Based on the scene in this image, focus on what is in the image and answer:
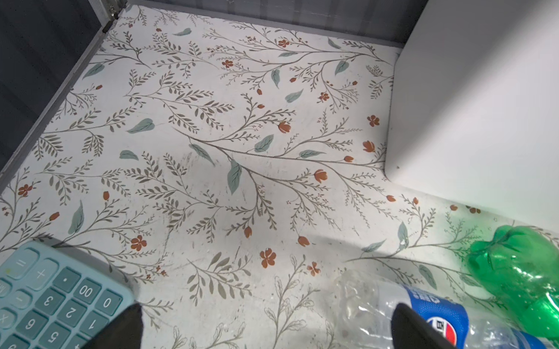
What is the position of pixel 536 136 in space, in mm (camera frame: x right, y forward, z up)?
(174, 181, 24)

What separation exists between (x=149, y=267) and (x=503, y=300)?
32.0 centimetres

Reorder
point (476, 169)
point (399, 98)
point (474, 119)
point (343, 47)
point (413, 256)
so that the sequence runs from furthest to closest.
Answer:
point (343, 47) > point (399, 98) > point (413, 256) > point (476, 169) > point (474, 119)

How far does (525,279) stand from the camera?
8.20 inches

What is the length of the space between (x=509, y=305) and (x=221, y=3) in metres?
0.52

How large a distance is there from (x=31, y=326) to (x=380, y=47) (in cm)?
50.1

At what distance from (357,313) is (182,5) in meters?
0.50

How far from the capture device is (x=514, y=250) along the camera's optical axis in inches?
8.49

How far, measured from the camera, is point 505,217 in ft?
0.94

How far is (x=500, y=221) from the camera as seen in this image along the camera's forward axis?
28.5cm

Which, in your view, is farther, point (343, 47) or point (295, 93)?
point (343, 47)

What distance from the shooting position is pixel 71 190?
25.3cm

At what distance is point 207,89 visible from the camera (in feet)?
1.08

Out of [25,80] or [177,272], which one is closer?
[177,272]

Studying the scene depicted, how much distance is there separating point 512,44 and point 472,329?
0.18m

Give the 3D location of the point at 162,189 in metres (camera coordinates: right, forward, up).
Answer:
(-0.127, 0.265, -0.015)

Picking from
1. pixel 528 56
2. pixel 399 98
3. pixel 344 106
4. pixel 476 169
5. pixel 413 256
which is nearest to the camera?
pixel 528 56

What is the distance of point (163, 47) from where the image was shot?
0.36m

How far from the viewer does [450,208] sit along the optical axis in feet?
0.94

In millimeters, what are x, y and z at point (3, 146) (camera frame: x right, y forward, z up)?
(-355, 302, 33)

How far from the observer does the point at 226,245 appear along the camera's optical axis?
0.25 m

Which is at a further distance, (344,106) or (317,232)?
(344,106)

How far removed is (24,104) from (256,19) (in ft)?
1.17
